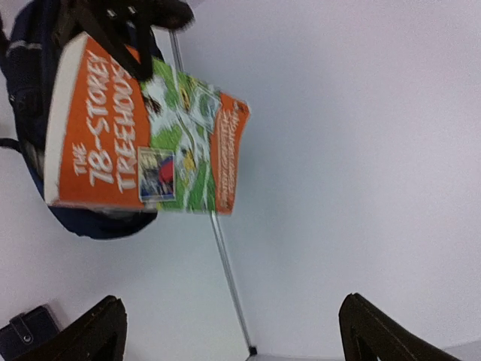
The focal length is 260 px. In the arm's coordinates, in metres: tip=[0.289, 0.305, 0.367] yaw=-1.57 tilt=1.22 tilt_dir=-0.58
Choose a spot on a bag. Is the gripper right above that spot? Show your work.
Bag: pixel (31, 56)
Spot straight below the gripper: (29, 276)
Error right in the image ≈ -0.122 m
Error up in the image ≈ 0.283 m
Image right, in the arm's axes = (cos(yaw), sin(yaw)) = (cos(-1.57), sin(-1.57)) = (0.001, -1.000)
Image up, in the arm's axes = (-sin(yaw), cos(yaw)) = (1.000, 0.001)
Move = error right × image right + error up × image up = -0.122 × (0.001, -1.000) + 0.283 × (1.000, 0.001) = (0.283, 0.122) m
Target = tip + move = (0.289, 0.305) + (0.283, 0.122) = (0.572, 0.427) m
Length of the move = √(0.283² + 0.122²) = 0.308 m
Lined up (within 0.02 m)? 0.308 ≥ 0.02, so no
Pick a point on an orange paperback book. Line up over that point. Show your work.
Orange paperback book: pixel (152, 144)
Spot straight below the gripper: (29, 276)
Error right in the image ≈ 0.011 m
Error up in the image ≈ 0.117 m
Image right, in the arm's axes = (cos(yaw), sin(yaw)) = (cos(-1.57), sin(-1.57)) = (0.001, -1.000)
Image up, in the arm's axes = (-sin(yaw), cos(yaw)) = (1.000, 0.001)
Move = error right × image right + error up × image up = 0.011 × (0.001, -1.000) + 0.117 × (1.000, 0.001) = (0.117, -0.011) m
Target = tip + move = (0.289, 0.305) + (0.117, -0.011) = (0.406, 0.294) m
Length of the move = √(0.117² + (-0.011)²) = 0.118 m
Already lined up (within 0.02 m)? 0.118 ≥ 0.02, so no
